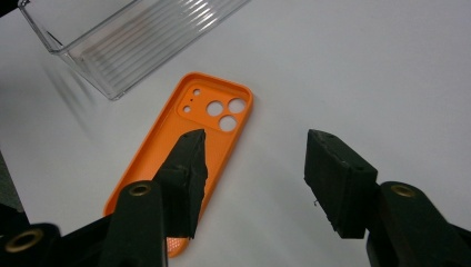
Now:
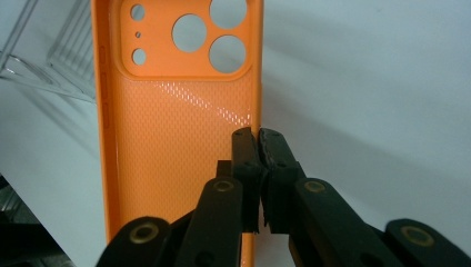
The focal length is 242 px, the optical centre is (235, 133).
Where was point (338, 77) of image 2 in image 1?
[287, 134]
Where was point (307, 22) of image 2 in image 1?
[278, 94]
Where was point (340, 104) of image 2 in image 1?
[284, 151]
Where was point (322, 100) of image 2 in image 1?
[273, 146]
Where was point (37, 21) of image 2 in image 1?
[84, 27]
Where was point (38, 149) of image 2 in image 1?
[41, 119]
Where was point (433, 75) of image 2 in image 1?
hidden
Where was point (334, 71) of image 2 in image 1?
[286, 130]
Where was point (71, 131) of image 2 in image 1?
[78, 114]
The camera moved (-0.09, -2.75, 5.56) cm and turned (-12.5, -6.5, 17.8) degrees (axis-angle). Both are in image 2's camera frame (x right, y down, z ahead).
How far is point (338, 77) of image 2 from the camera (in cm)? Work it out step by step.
Same point in image 1: (287, 134)
Lens distortion: small
Corrected for the turn = (287, 134) rotated by (12.5, 6.5, -17.8) degrees = (308, 59)
Parallax in x = 308 - 338 = -30 px
Pixels from centre = 308 - 235 = 73 px
Depth = (focal length × move right - pixels from centre × move ahead) / parallax = (242 × (-0.09) - 73 × 5.56) / (-30) = (-21.78 - 405.88) / (-30) = -427.66 / (-30) = 14.3 cm
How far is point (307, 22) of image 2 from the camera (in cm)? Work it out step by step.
Same point in image 1: (278, 94)
Lens distortion: small
Corrected for the turn = (278, 94) rotated by (12.5, 6.5, -17.8) degrees = (287, 19)
Parallax in x = 287 - 307 = -20 px
Pixels from centre = 287 - 235 = 52 px
Depth = (focal length × move right - pixels from centre × move ahead) / parallax = (242 × (-0.09) - 52 × 5.56) / (-20) = (-21.78 - 289.12) / (-20) = -310.9 / (-20) = 15.5 cm
